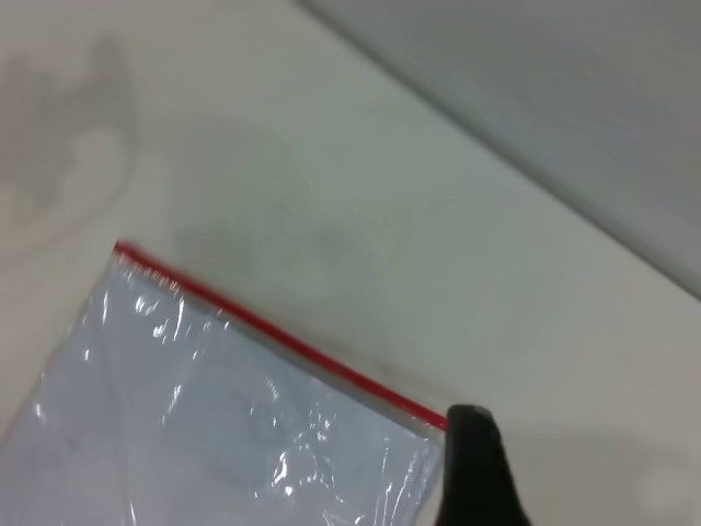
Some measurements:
What's the range from the camera to point (15,322) (m)? Answer in JSON.
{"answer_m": 0.575}

Work out how far point (601,318) is from the camera's viewpoint. Give it in m. Answer in JSON.
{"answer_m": 0.512}

How far off is point (161,304) from whoever took this picture (m)? Answer in JSON.
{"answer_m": 0.561}

Along the viewing direction, how far away is point (45,183) (m)? Answer in JSON.
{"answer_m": 0.608}

